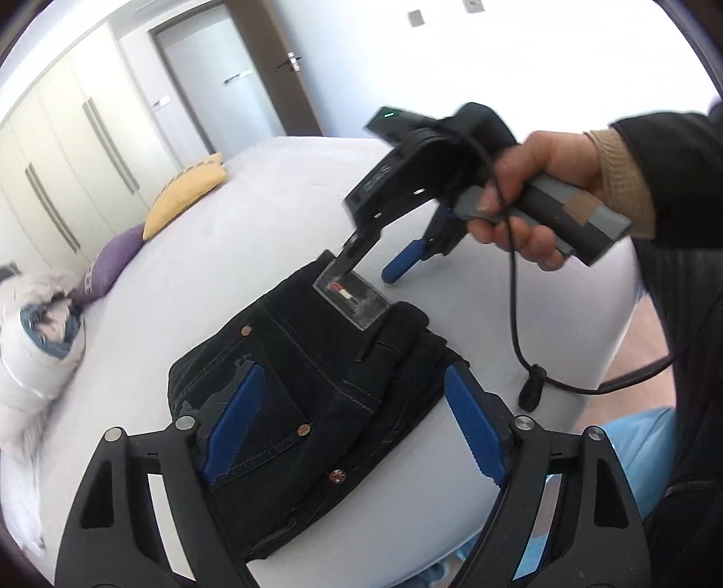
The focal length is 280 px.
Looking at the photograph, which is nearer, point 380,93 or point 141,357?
point 141,357

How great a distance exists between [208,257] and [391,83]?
71.25 inches

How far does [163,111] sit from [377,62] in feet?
7.73

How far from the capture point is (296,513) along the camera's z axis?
18.1cm

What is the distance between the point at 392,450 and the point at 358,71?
237.0 centimetres

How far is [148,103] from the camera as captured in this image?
1.88m

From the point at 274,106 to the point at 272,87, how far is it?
306 mm

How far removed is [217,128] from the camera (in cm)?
290.9

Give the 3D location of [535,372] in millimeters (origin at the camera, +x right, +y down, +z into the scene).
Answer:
(156, 64, 193)

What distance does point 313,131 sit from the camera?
264.9 centimetres

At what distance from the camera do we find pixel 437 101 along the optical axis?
1.36 metres

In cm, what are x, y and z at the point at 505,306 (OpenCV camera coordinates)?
(15.8, 1.1, 25.6)

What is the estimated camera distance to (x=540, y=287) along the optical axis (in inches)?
10.00

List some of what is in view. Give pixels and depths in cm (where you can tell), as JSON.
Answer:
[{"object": "black cable", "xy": [514, 325]}, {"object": "white bed", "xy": [253, 235], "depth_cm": 56.5}, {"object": "yellow cushion", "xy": [185, 195], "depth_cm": 102.1}]

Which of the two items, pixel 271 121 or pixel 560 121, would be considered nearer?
pixel 560 121

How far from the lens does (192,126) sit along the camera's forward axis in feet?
7.84

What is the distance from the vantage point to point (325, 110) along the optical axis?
7.858ft
